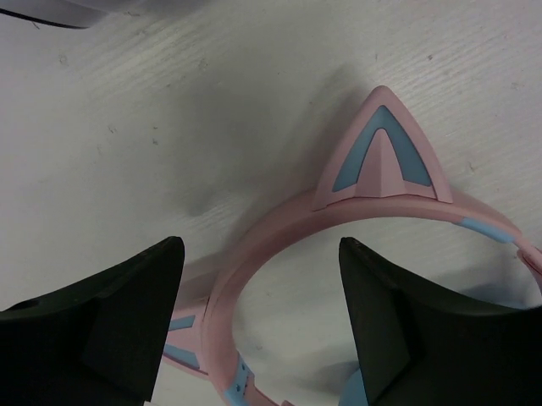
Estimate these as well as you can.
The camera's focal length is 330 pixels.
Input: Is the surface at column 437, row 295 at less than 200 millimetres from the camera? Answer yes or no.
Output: Yes
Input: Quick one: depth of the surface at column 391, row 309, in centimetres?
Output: About 8.5 centimetres
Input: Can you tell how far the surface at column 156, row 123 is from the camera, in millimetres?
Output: About 143 millimetres
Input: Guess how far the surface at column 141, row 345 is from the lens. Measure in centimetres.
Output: About 10.4 centimetres
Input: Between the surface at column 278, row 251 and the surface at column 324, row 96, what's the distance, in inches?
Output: About 2.7 inches
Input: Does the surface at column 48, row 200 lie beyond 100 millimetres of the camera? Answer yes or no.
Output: Yes
